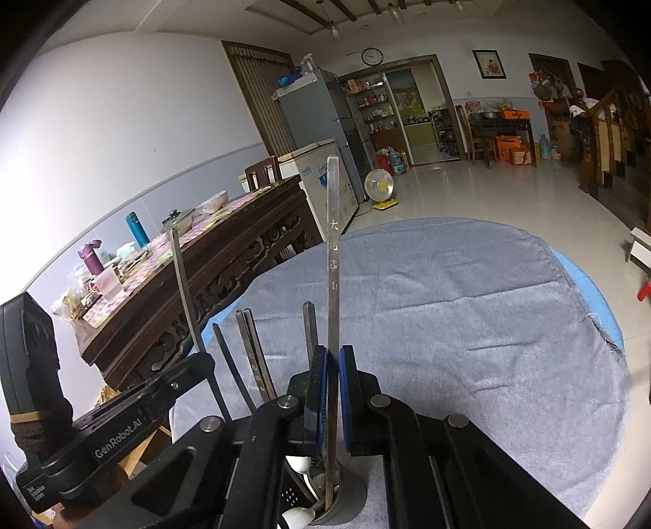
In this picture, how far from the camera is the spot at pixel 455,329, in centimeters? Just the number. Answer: 34.5
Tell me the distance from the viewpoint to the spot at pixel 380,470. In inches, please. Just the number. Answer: 8.7
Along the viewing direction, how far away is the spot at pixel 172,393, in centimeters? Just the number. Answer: 12.1
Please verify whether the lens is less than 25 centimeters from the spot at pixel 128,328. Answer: no
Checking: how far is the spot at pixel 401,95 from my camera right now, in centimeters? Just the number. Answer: 348.3
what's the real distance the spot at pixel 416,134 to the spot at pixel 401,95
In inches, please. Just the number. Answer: 36.1
